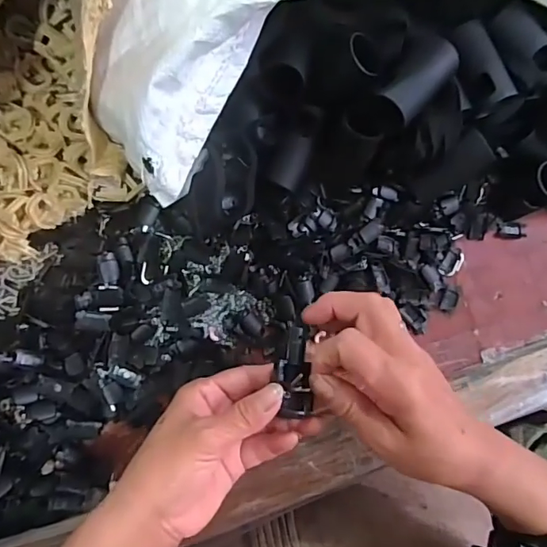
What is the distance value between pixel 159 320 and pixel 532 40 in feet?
1.086

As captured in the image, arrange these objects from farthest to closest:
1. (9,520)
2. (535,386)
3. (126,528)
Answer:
(535,386), (9,520), (126,528)

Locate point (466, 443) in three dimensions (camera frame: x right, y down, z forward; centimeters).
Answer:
(10.6, 9.3, 26.4)

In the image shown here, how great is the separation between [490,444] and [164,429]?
0.610ft

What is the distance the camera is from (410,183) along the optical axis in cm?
36.1

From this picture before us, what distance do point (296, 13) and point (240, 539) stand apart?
37.4 cm

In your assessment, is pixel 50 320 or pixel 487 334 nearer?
pixel 50 320

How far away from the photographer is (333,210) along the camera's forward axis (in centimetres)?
36.9

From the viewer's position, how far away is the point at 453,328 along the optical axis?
398 mm

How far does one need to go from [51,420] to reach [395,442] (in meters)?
0.240

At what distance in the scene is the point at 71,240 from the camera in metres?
0.362

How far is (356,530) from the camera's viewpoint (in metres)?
0.351

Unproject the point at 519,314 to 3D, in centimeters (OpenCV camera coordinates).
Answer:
(20.5, 3.4, 40.2)

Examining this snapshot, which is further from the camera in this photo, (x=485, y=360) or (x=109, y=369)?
(x=485, y=360)

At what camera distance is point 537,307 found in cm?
40.7

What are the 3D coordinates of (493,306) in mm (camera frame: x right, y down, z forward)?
(184, 27, 402)

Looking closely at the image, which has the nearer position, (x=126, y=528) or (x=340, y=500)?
(x=126, y=528)

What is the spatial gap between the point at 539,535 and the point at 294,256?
22.9 centimetres

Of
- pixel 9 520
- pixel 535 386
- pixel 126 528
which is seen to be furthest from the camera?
pixel 535 386

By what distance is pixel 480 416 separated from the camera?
0.374m

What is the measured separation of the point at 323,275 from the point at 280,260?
35 millimetres

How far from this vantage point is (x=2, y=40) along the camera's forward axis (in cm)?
35.4

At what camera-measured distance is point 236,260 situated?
365 mm
